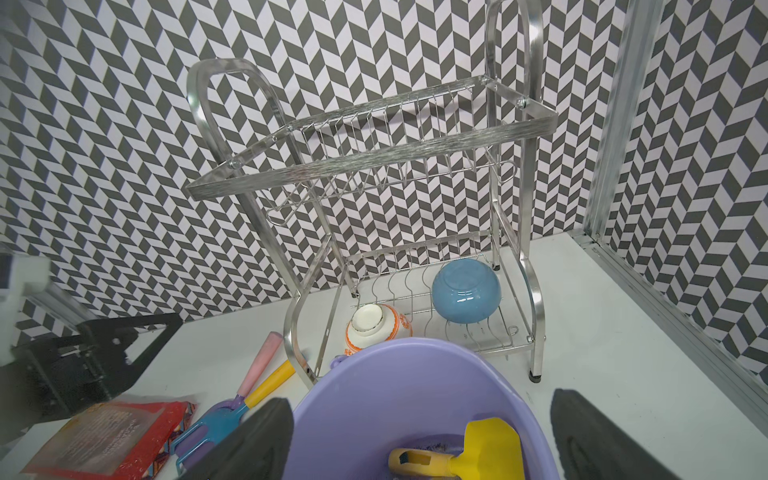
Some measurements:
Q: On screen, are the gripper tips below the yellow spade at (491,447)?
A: No.
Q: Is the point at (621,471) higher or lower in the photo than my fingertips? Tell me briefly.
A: In the photo, the point at (621,471) appears lower than the fingertips.
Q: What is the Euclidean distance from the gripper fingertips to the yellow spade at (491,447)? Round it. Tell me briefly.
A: About 19 centimeters straight-line.
